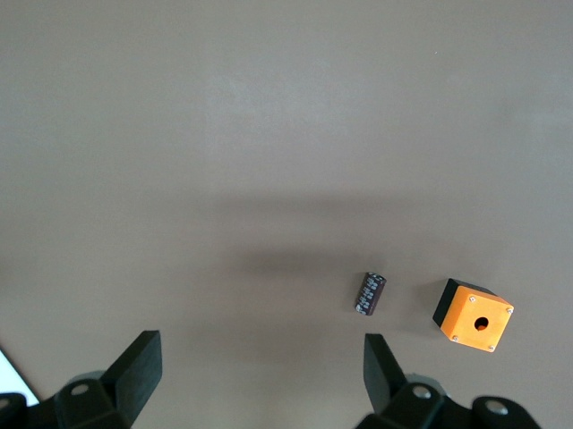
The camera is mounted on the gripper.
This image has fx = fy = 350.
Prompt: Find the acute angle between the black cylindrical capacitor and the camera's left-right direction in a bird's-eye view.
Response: 71 degrees

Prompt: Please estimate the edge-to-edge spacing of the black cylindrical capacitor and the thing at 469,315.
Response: 9.7 centimeters

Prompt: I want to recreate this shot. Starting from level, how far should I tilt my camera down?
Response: 79 degrees

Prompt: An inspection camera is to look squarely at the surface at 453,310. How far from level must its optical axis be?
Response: 2 degrees

